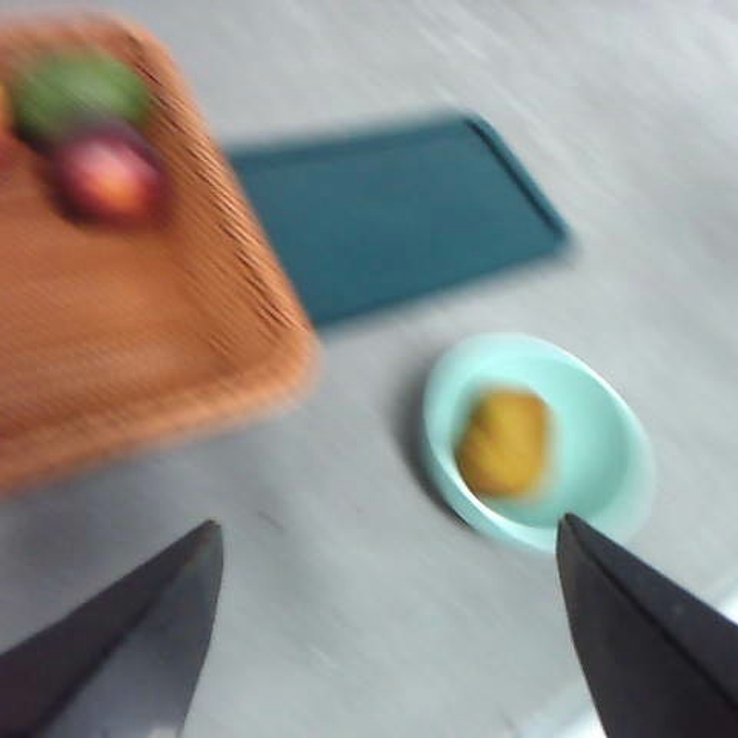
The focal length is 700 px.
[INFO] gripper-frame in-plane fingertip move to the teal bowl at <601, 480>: 11.6 cm right, 12.4 cm down
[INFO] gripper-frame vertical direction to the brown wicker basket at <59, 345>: down
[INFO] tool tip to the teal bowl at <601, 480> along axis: 24.1 cm
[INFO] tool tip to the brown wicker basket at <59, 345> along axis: 24.2 cm
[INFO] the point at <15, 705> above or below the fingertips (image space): below
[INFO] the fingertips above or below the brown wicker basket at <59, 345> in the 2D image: below
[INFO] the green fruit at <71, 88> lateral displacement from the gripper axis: 18.1 cm left
